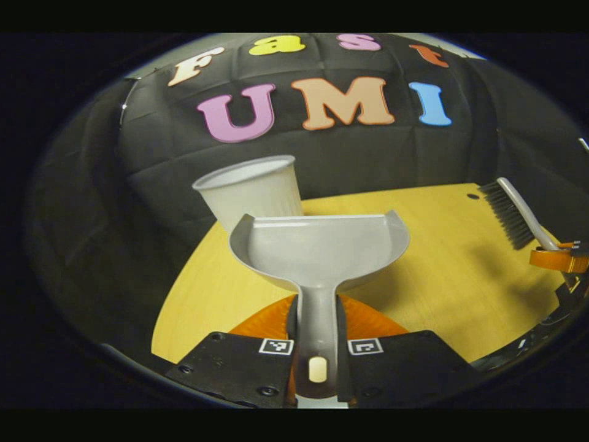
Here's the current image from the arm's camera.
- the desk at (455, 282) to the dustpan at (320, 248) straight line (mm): 299
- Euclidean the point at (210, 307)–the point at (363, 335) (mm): 383
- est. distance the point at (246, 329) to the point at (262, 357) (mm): 30
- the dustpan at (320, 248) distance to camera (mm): 210
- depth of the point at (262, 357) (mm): 59
